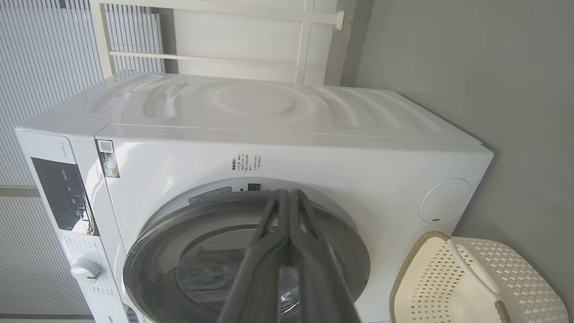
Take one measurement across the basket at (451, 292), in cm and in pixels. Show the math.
Actual size ≈ 28.5 cm
Edges: (392, 292), (554, 292)
Size in the image = 554 - 392 = 162 px
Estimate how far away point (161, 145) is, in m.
0.425
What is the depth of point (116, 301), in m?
0.604
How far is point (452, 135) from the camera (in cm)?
54.6
